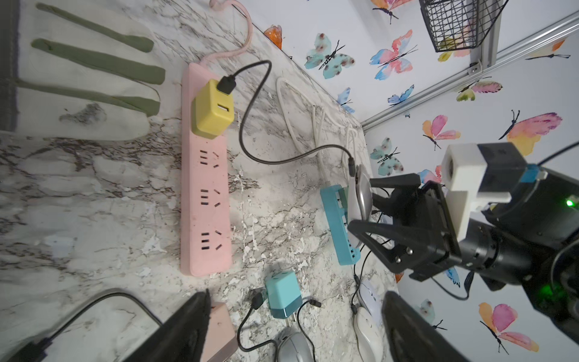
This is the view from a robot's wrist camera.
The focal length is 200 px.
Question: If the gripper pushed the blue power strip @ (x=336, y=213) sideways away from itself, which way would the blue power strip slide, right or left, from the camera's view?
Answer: Right

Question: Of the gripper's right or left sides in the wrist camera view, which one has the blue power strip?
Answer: Right

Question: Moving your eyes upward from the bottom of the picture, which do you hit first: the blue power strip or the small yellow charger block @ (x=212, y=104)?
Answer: The blue power strip

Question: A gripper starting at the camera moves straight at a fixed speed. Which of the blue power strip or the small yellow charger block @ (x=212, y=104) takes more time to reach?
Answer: The blue power strip

